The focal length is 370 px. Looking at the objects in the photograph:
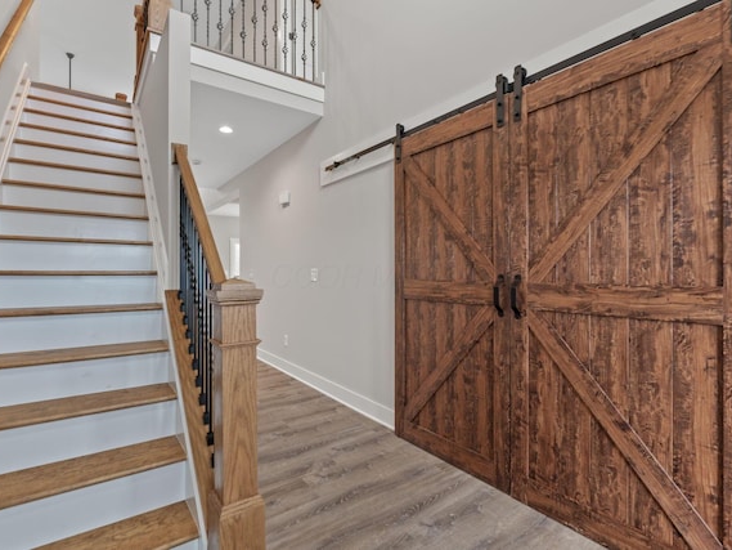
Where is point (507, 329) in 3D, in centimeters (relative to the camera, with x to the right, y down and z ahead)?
(77, 29, 204)

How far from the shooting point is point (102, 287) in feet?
6.99

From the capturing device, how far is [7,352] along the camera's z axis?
171cm

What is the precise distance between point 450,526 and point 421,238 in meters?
1.62

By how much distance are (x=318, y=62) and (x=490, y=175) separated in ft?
7.80

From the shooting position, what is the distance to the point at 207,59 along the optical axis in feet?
9.54

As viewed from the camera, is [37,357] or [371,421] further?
[371,421]

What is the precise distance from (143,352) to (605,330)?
7.25ft

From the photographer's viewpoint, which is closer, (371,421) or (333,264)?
(371,421)

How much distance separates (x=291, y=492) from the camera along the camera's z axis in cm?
198

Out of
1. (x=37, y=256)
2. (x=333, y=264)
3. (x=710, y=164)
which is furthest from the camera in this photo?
(x=333, y=264)

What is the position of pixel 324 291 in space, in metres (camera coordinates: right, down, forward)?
(-0.41, 0.16, 3.63)

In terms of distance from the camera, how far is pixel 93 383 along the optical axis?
1731 mm

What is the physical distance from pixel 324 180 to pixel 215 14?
4595 millimetres

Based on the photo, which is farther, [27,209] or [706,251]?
[27,209]

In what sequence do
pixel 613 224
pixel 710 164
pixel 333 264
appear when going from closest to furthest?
pixel 710 164
pixel 613 224
pixel 333 264

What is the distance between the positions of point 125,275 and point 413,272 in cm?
183

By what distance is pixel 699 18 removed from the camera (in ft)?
4.68

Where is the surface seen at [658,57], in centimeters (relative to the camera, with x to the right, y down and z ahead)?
(117, -87, 152)

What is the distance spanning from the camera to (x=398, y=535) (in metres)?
1.70

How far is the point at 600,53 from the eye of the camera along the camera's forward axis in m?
1.69

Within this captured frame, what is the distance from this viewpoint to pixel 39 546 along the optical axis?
1271 millimetres

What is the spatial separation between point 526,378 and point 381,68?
95.1 inches
